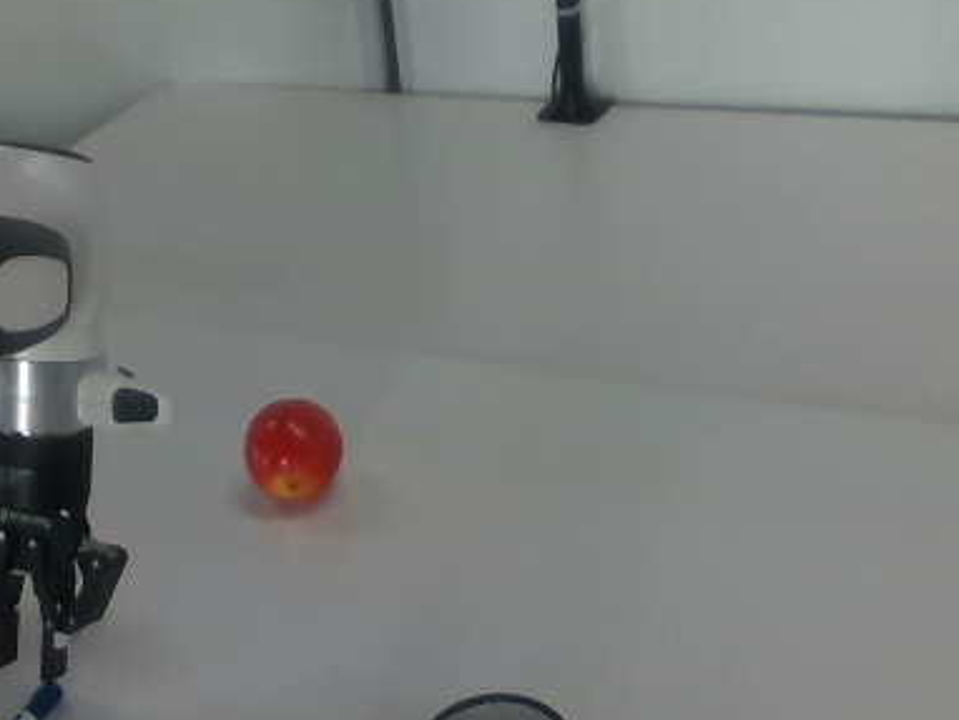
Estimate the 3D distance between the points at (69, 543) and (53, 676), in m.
0.101
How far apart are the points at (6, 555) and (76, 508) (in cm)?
6.3
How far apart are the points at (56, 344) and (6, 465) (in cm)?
8.8
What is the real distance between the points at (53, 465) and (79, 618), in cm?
10.7
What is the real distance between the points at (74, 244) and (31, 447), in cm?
13.5
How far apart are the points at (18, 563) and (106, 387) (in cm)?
14.1
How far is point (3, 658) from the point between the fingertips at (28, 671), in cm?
2.0
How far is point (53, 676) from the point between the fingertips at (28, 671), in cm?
2.5
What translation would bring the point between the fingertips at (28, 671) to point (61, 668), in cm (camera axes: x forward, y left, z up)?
-2.1, -2.7, 0.5
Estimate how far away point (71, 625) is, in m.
1.020
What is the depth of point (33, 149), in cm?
94.1
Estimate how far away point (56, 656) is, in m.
1.038
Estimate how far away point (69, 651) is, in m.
1.043
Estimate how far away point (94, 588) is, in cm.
100.7
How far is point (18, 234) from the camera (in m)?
0.898
